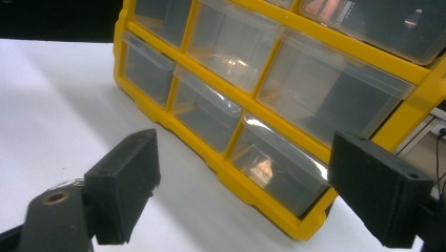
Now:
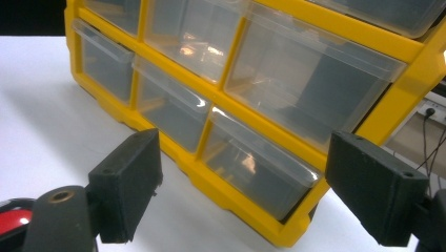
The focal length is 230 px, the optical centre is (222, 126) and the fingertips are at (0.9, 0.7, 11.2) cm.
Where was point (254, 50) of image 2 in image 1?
[281, 66]
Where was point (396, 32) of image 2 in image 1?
[407, 59]
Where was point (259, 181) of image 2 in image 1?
[280, 180]
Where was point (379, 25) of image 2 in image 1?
[392, 53]
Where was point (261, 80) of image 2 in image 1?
[285, 92]
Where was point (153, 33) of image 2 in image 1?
[192, 46]
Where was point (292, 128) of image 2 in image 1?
[313, 134]
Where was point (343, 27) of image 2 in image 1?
[363, 52]
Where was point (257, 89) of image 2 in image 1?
[281, 100]
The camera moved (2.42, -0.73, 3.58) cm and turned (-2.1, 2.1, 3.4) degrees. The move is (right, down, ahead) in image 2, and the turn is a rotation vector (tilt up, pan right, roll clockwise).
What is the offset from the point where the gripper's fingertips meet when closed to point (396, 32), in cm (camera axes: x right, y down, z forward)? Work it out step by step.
In image 1: (407, 59)
Lens distortion: small
With the camera's turn undone = (407, 59) rotated by (2.1, -2.1, -3.4) degrees = (391, 41)
Disparity in y = 41 - 32 = 9 px, too small to triangulate
Depth by eye ~ 14.1 cm
Right of the camera ~ 10.8 cm
Down from the camera ~ -5.9 cm
From the fingertips = (right, down, depth) - fingertips = (10.8, -5.9, 14.1) - (0.9, 0.7, 11.2) = (9.9, -6.6, 2.9) cm
Between the fingers? no
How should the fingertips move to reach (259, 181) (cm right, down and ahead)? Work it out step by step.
In image 1: (280, 180)
Lens distortion: small
With the camera's turn undone = (280, 180) rotated by (2.1, -2.1, -3.4) degrees = (274, 168)
Disparity in x = 274 - 259 = 15 px
Pixels from centre = 274 - 222 = 52 px
Depth = (focal length * move right - pixels from centre * move ahead) / disparity = (230 * 2.42 - 52 * 3.58) / 15 = (556.6 - 186.16) / 15 = 370.44 / 15 = 24.7 cm
Right of the camera = (x - centre x) * depth / focal length = (259 - 222) * 24.7 / 230 = 4.0 cm
Down from the camera = (y - centre y) * depth / focal length = (181 - 126) * 24.7 / 230 = 5.9 cm
From the fingertips = (right, down, depth) - fingertips = (4.0, 5.9, 24.7) - (0.9, 0.7, 11.2) = (3.1, 5.2, 13.5) cm
Between the fingers? no
